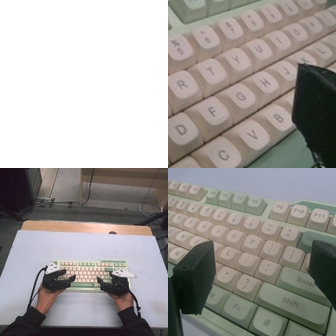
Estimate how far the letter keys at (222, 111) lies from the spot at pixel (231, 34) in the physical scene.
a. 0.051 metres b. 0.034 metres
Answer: a
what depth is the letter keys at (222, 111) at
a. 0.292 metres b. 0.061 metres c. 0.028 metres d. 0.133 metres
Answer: d
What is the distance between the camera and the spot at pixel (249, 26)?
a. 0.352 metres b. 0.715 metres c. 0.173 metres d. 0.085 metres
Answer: c
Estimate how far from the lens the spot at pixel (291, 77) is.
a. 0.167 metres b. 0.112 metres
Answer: a
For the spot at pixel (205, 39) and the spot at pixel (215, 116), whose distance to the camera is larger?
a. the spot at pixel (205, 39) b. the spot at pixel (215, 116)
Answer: a
